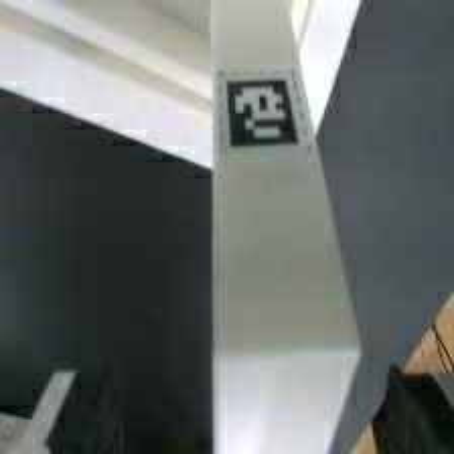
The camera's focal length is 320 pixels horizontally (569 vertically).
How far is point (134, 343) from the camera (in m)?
0.297
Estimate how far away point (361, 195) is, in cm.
23.4
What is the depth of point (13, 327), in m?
0.285
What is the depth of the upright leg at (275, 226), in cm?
8.0
